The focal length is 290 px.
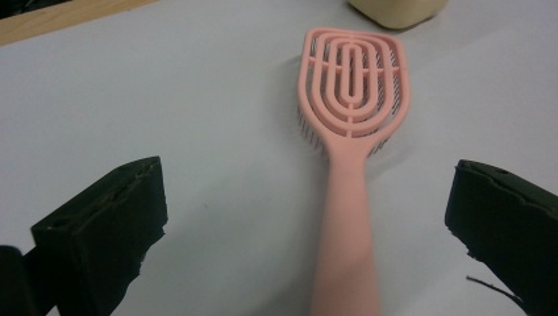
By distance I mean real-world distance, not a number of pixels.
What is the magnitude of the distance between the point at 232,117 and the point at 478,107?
191 millimetres

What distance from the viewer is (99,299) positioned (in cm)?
6.0

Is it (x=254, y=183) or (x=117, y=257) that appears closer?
(x=117, y=257)

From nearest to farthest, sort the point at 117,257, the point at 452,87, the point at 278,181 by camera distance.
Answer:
the point at 117,257, the point at 278,181, the point at 452,87

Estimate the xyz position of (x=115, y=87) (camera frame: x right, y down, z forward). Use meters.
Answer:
(-0.135, -0.058, 0.233)

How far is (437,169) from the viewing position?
19.1 centimetres

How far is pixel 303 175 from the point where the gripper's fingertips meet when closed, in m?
0.07

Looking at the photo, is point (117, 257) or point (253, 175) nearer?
point (117, 257)

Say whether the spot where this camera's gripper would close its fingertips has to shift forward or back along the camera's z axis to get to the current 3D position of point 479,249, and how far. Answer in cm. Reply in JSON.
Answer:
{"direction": "back", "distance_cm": 3.6}

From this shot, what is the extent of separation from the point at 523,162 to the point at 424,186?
7.5 centimetres

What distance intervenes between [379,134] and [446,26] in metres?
0.19

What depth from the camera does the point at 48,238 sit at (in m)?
0.05

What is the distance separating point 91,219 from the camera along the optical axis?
58 millimetres

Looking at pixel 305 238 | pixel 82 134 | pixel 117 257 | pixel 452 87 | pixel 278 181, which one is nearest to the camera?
pixel 117 257

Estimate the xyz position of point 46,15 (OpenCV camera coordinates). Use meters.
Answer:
(-0.265, -0.164, 0.324)

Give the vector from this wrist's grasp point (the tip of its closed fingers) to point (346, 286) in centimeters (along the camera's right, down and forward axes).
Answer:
(1.9, 4.6, 0.6)

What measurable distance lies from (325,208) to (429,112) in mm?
130

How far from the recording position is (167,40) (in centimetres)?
26.8

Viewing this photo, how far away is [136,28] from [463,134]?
0.30m

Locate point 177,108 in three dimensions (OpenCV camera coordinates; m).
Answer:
(-0.079, -0.038, 0.220)

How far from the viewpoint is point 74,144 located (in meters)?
0.20

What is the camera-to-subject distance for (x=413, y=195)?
18.0 centimetres

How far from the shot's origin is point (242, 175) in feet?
0.62

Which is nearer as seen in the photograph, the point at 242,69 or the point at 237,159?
the point at 237,159

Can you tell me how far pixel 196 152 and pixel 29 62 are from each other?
0.619ft

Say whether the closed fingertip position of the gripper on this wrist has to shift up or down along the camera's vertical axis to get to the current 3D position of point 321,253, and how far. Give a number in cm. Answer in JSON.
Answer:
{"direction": "down", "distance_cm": 3.7}

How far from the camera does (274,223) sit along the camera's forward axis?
0.17 metres
